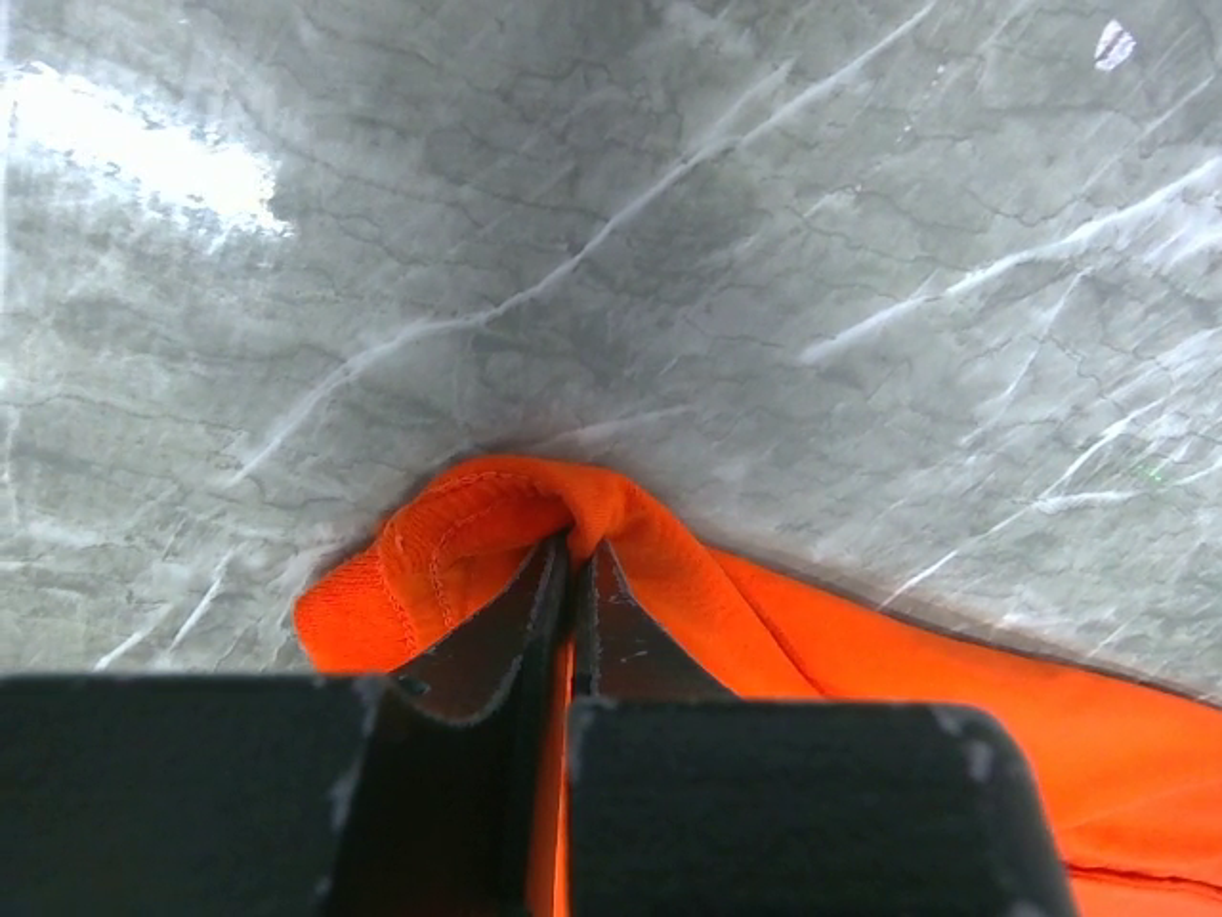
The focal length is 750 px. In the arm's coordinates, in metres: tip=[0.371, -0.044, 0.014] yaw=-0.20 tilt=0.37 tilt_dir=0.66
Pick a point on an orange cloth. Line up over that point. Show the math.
Orange cloth: pixel (1121, 753)
Going straight down, the gripper lands at: (574, 540)
Gap right in the picture ~ 0.183 m
Gap up in the picture ~ -0.122 m
Picture right, in the arm's axes = (cos(yaw), sin(yaw)) = (cos(-0.20), sin(-0.20)) = (0.980, -0.199)
Picture up, in the arm's axes = (-sin(yaw), cos(yaw)) = (0.199, 0.980)
Move = gap right * picture right + gap up * picture up = 0.183 * (0.980, -0.199) + (-0.122) * (0.199, 0.980) = (0.155, -0.156) m
Target = tip + move = (0.371, -0.044) + (0.155, -0.156) = (0.526, -0.200) m
Distance to move = sqrt(0.155**2 + (-0.156)**2) = 0.220 m
Already lined up (within 0.02 m)? 0.220 >= 0.02, so no
